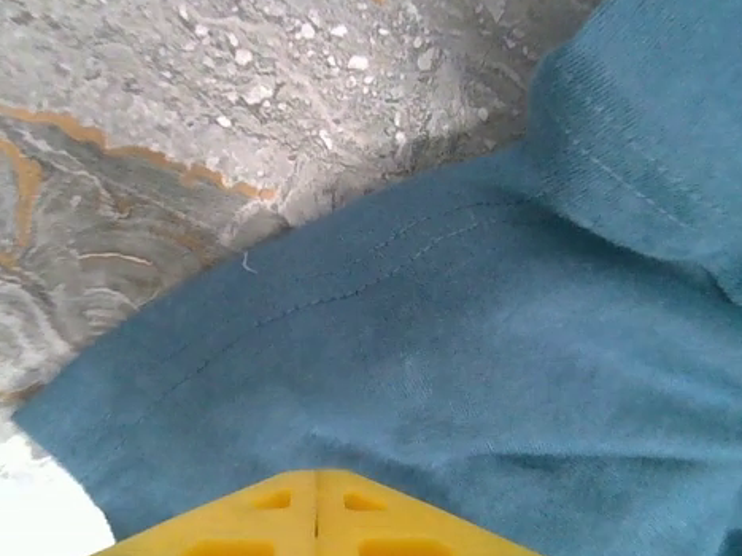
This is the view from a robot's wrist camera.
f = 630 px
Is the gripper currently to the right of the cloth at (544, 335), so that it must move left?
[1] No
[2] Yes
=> [1] No
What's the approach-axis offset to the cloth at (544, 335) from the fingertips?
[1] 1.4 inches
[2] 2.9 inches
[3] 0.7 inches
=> [1] 1.4 inches
